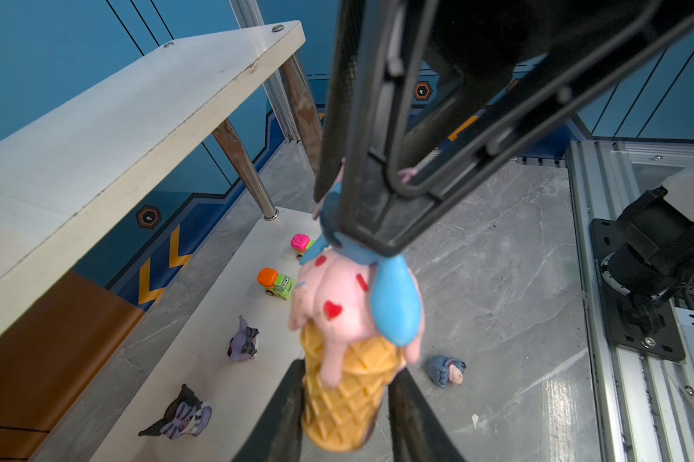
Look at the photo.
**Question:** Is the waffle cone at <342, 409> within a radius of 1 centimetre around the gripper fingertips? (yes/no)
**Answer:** No

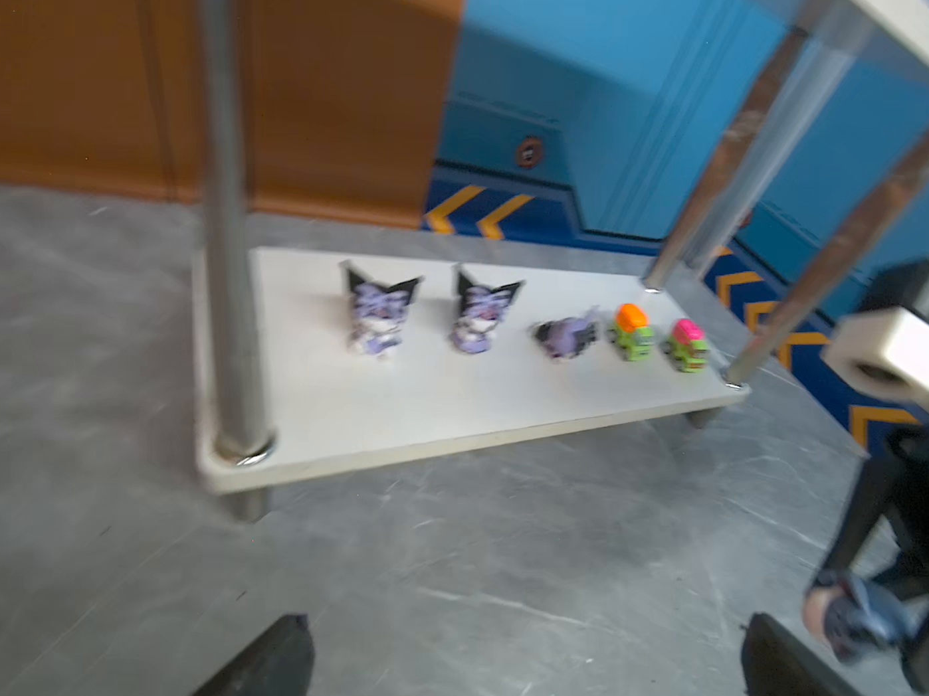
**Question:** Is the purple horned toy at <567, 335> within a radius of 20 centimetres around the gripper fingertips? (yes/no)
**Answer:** No

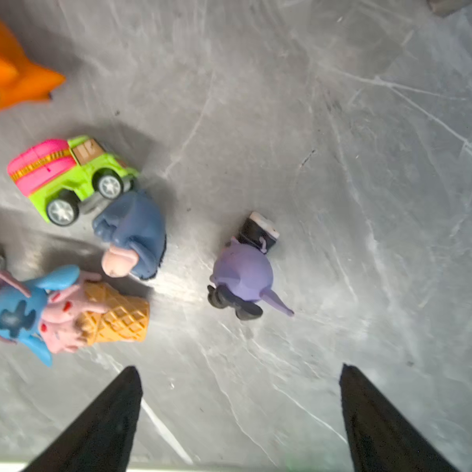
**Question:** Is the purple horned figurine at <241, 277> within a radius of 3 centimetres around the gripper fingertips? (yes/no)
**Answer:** No

